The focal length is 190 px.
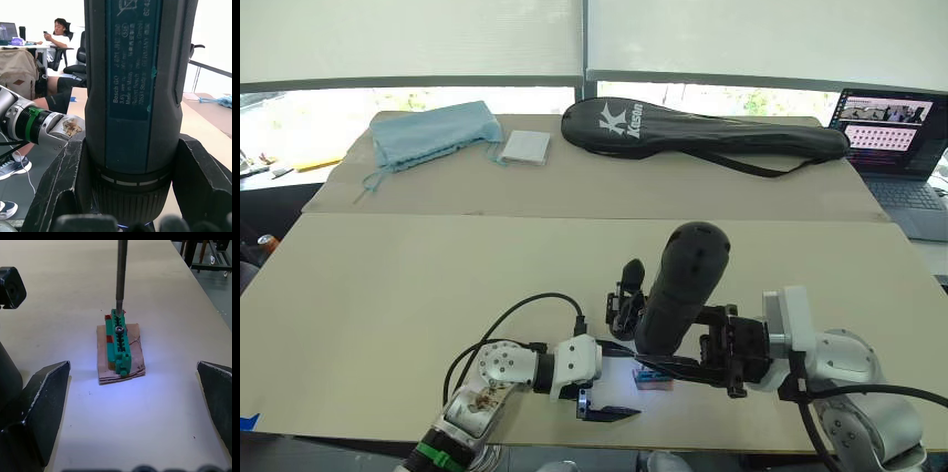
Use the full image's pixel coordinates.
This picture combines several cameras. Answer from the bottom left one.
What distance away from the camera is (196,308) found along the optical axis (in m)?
0.155

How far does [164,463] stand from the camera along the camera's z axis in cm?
7.9

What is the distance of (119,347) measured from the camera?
0.107 metres

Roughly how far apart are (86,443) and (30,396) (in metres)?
0.037

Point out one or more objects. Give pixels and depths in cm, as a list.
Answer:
- small green-and-brown box (120, 349): 10.8 cm

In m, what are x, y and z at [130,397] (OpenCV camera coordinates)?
(0.008, 0.022, 0.102)

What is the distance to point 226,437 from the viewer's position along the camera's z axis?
0.249ft

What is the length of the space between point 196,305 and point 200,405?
0.313 feet

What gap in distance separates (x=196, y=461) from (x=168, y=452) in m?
0.012

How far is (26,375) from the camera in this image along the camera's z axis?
114mm

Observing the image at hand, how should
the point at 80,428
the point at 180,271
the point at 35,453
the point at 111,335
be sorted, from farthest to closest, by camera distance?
the point at 180,271, the point at 111,335, the point at 80,428, the point at 35,453

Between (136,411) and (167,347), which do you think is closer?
(136,411)

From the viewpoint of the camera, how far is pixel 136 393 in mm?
103

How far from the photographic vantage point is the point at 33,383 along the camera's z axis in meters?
0.071

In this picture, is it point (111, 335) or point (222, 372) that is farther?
point (111, 335)

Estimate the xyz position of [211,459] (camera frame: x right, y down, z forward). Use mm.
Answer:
(40, 43, 78)

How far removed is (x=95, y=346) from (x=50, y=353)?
1.18 inches

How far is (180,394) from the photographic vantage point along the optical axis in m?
0.101
